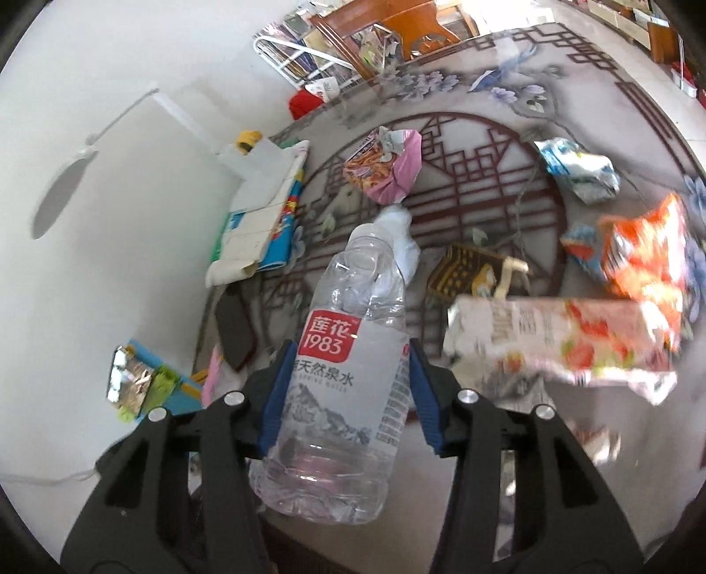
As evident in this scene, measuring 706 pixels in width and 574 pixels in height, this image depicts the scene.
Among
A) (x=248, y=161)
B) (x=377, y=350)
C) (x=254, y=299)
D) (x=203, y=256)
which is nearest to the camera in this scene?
(x=377, y=350)

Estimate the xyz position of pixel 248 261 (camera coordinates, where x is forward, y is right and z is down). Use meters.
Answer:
(0.409, -0.163, -0.025)

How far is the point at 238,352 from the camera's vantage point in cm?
39.0

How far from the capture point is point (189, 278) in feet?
1.76

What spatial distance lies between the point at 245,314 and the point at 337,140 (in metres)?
0.35

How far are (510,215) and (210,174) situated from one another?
2.183 ft

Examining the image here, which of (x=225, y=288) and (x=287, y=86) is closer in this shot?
(x=225, y=288)

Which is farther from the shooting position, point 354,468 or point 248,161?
point 248,161

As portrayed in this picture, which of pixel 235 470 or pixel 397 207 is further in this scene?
pixel 397 207

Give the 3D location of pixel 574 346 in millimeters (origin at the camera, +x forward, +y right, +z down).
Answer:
(105, 119, 37)

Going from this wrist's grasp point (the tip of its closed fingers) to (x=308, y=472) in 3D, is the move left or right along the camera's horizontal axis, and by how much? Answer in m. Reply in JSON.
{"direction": "left", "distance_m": 0.017}

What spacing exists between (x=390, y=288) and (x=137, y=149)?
2.155 ft

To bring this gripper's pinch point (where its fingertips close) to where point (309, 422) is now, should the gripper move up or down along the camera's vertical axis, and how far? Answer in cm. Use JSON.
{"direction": "down", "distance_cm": 1.9}

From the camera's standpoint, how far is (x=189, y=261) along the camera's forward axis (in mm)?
540

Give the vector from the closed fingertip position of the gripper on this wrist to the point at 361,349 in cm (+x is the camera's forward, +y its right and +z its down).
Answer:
(-2.0, 0.3, -0.7)

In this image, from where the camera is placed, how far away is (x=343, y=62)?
77.8 cm

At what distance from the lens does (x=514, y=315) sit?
0.14 m

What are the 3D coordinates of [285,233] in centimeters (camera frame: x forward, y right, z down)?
(41.6, -10.4, -6.8)

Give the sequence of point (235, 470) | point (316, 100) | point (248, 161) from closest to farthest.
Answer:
point (235, 470), point (248, 161), point (316, 100)

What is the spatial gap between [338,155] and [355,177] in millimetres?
201

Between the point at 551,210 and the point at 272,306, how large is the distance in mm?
373

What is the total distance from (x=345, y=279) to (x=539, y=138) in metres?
0.28

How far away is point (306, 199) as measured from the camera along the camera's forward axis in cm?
44.5

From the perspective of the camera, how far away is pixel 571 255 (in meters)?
0.17

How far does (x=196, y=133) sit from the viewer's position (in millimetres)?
451

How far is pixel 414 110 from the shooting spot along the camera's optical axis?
1.205 feet

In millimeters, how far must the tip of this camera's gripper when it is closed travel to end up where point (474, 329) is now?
70
